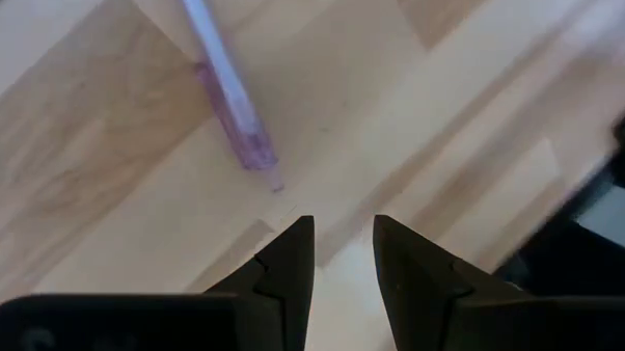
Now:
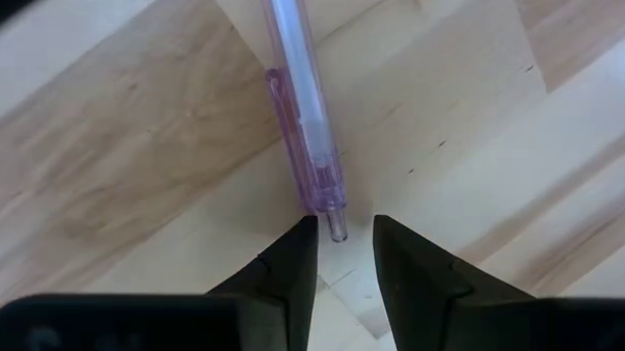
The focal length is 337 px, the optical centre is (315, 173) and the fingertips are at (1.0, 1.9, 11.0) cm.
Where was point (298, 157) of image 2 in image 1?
[231, 129]
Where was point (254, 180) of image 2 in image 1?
[197, 149]
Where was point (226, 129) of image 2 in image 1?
[166, 110]
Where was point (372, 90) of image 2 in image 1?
[279, 65]
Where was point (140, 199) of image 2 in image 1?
[103, 176]
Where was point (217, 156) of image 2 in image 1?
[162, 133]
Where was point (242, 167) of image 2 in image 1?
[185, 140]
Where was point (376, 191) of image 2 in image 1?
[299, 145]
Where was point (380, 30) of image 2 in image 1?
[278, 17]
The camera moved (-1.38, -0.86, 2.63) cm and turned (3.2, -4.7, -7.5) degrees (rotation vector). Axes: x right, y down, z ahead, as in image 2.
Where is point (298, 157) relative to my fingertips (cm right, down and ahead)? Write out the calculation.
In image 1: (231, 129)
Lens distortion: small
Without the rotation = (231, 129) rotated by (-3.2, 4.7, 7.5) degrees = (265, 140)
Disparity in x = 265 - 298 = -33 px
Pixels from centre = 265 - 315 = -50 px
Depth = (focal length · move right - pixels from centre · move ahead) / disparity = (337 · (-1.38) - (-50) · 2.63) / (-33) = (-465.06 - (-131.5)) / (-33) = -333.56 / (-33) = 10.1 cm
Right of the camera = (x - centre x) · depth / focal length = (298 - 315) · 10.1 / 337 = -0.5 cm
Down from the camera = (y - centre y) · depth / focal length = (157 - 173) · 10.1 / 337 = -0.5 cm
Offset = (right, down, depth) - fingertips = (-0.5, -0.5, 10.1) - (1.0, 1.9, 11.0) = (-1.5, -2.4, -0.9) cm
Between the fingers? no
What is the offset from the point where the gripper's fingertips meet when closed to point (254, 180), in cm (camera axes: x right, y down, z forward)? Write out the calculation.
In image 1: (197, 149)
Lens distortion: small
Without the rotation = (197, 149) rotated by (-3.2, 4.7, 7.5) degrees = (230, 155)
Disparity in y = 155 - 180 = -25 px
Pixels from centre = 155 - 173 = -18 px
Depth = (focal length · move down - pixels from centre · move ahead) / disparity = (337 · (-0.86) - (-18) · 2.63) / (-25) = (-289.82 - (-47.34)) / (-25) = -242.48 / (-25) = 9.7 cm
Right of the camera = (x - centre x) · depth / focal length = (254 - 315) · 9.7 / 337 = -1.8 cm
Down from the camera = (y - centre y) · depth / focal length = (180 - 173) · 9.7 / 337 = 0.2 cm
Offset = (right, down, depth) - fingertips = (-1.8, 0.2, 9.7) - (1.0, 1.9, 11.0) = (-2.8, -1.7, -1.3) cm
Between the fingers? no
